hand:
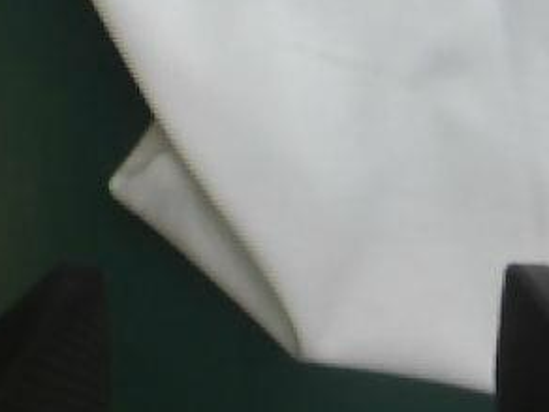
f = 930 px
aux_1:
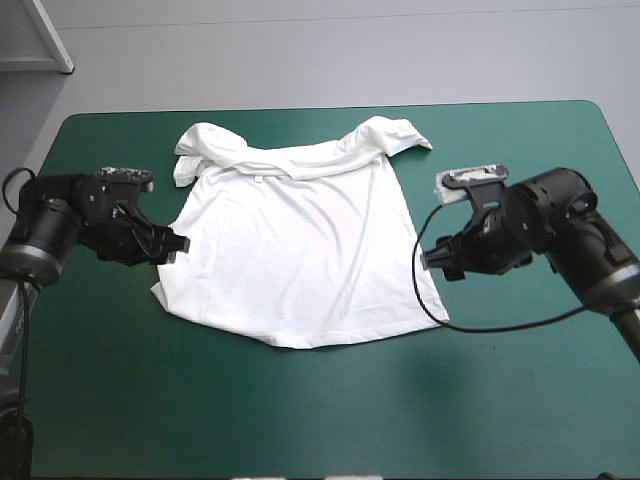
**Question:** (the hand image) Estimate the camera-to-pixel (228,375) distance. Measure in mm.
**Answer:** 242 mm

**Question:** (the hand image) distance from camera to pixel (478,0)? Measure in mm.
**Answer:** 225 mm

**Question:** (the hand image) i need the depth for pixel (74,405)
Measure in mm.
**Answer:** 108 mm

